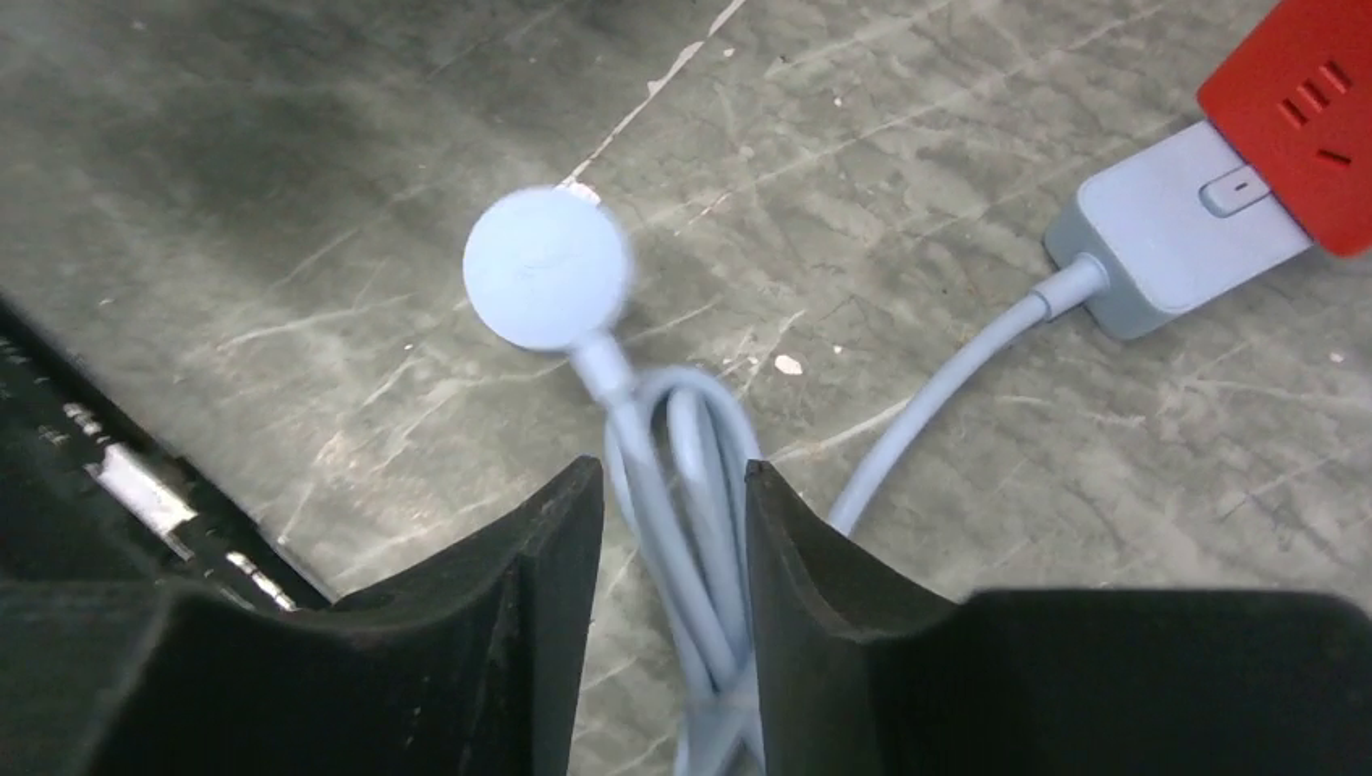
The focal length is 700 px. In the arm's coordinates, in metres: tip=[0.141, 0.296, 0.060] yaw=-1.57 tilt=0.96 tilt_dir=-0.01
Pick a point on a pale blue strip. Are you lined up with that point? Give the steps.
Pale blue strip: at (1172, 227)
Spot straight below the gripper: (674, 468)
Gap right in the picture ≈ 0.130 m
Gap up in the picture ≈ 0.064 m
Picture right, in the arm's axes = (cos(yaw), sin(yaw)) = (cos(-1.57), sin(-1.57)) = (0.001, -1.000)
Picture up, in the arm's axes = (-sin(yaw), cos(yaw)) = (1.000, 0.001)
Move = gap right * picture right + gap up * picture up = 0.130 * (0.001, -1.000) + 0.064 * (1.000, 0.001) = (0.064, -0.130) m
New position = tip + move = (0.141, 0.296) + (0.064, -0.130) = (0.205, 0.166) m
Distance to move = sqrt(0.064^2 + (-0.130)^2) = 0.145 m
Lined up (within 0.02 m)? 0.145 >= 0.02, so no
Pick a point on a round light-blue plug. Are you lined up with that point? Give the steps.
Round light-blue plug: at (544, 267)
Spot straight below the gripper: (674, 468)
Gap right in the picture ≈ -0.028 m
Gap up in the picture ≈ 0.044 m
Picture right, in the arm's axes = (cos(yaw), sin(yaw)) = (cos(-1.57), sin(-1.57)) = (0.001, -1.000)
Picture up, in the arm's axes = (-sin(yaw), cos(yaw)) = (1.000, 0.001)
Move = gap right * picture right + gap up * picture up = -0.028 * (0.001, -1.000) + 0.044 * (1.000, 0.001) = (0.044, 0.028) m
New position = tip + move = (0.141, 0.296) + (0.044, 0.028) = (0.185, 0.324) m
Distance to move = sqrt(0.044^2 + 0.028^2) = 0.052 m
Lined up (within 0.02 m)? 0.052 >= 0.02, so no
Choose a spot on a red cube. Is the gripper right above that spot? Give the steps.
Red cube: at (1296, 97)
Spot straight below the gripper: (674, 468)
Gap right in the picture ≈ 0.149 m
Gap up in the picture ≈ 0.090 m
Picture right, in the arm's axes = (cos(yaw), sin(yaw)) = (cos(-1.57), sin(-1.57)) = (0.001, -1.000)
Picture up, in the arm's axes = (-sin(yaw), cos(yaw)) = (1.000, 0.001)
Move = gap right * picture right + gap up * picture up = 0.149 * (0.001, -1.000) + 0.090 * (1.000, 0.001) = (0.090, -0.149) m
New position = tip + move = (0.141, 0.296) + (0.090, -0.149) = (0.231, 0.147) m
Distance to move = sqrt(0.090^2 + (-0.149)^2) = 0.174 m
Lined up (within 0.02 m)? 0.174 >= 0.02, so no
